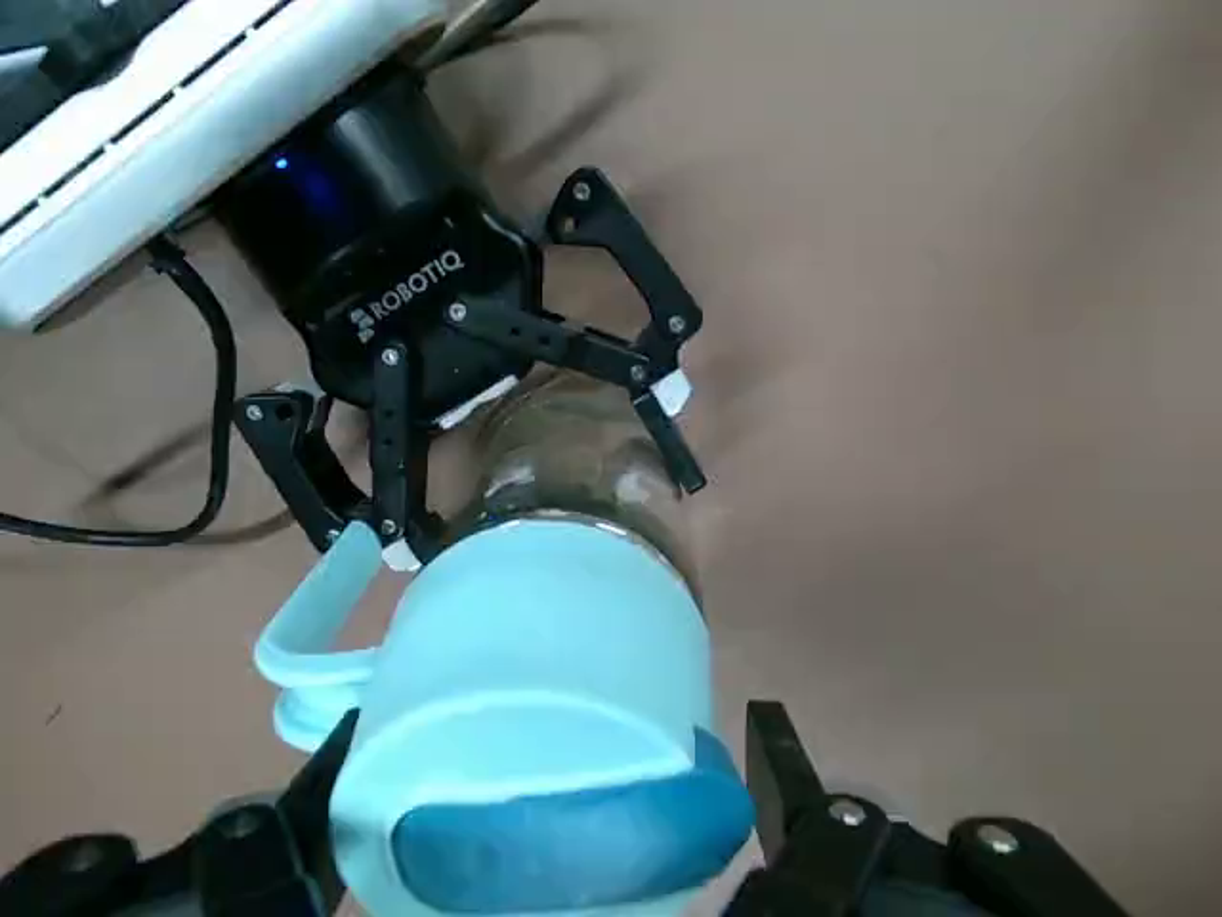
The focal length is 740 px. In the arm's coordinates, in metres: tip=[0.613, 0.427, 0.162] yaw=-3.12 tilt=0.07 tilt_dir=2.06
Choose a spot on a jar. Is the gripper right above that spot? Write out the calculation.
Jar: at (585, 469)
Going straight down, the gripper lands at: (572, 721)
Offset right in the picture: about 0.002 m
Offset up in the picture: about 0.045 m
Picture right, in the arm's axes = (cos(yaw), sin(yaw)) = (cos(-3.12), sin(-3.12)) = (-1.000, -0.022)
Picture up, in the arm's axes = (-sin(yaw), cos(yaw)) = (0.022, -1.000)
Move = offset right * picture right + offset up * picture up = 0.002 * (-1.000, -0.022) + 0.045 * (0.022, -1.000) = (-0.001, -0.045) m
Target = tip + move = (0.613, 0.427) + (-0.001, -0.045) = (0.612, 0.382) m
Length of the move = sqrt((-0.001)^2 + (-0.045)^2) = 0.045 m
Lined up (within 0.02 m)? 0.045 >= 0.02, so no
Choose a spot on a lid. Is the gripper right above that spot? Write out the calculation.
Lid: at (524, 738)
Going straight down, the gripper lands at: (572, 721)
Offset right in the picture: about -0.005 m
Offset up in the picture: about 0.024 m, after correcting for the viewing angle (in raw pixels, the point is below the landing spot)
Picture right, in the arm's axes = (cos(yaw), sin(yaw)) = (cos(-3.12), sin(-3.12)) = (-1.000, -0.022)
Picture up, in the arm's axes = (-sin(yaw), cos(yaw)) = (0.022, -1.000)
Move = offset right * picture right + offset up * picture up = -0.005 * (-1.000, -0.022) + 0.024 * (0.022, -1.000) = (0.006, -0.024) m
Target = tip + move = (0.613, 0.427) + (0.006, -0.024) = (0.619, 0.403) m
Length of the move = sqrt(0.006^2 + (-0.024)^2) = 0.025 m
Lined up (within 0.02 m)? 0.025 >= 0.02, so no
